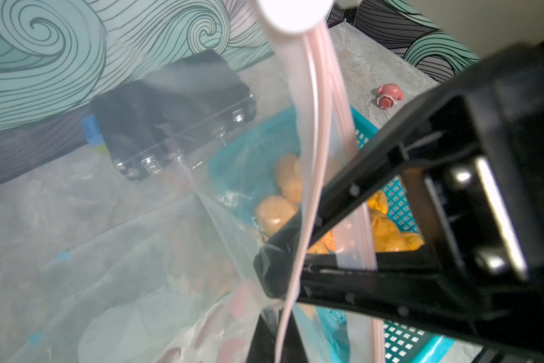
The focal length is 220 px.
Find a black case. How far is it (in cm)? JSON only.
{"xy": [174, 118], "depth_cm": 45.3}
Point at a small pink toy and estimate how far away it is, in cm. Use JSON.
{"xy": [389, 95], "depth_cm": 52.1}
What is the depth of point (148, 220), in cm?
41.5
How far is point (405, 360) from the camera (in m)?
0.232
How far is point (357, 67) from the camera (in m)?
0.614
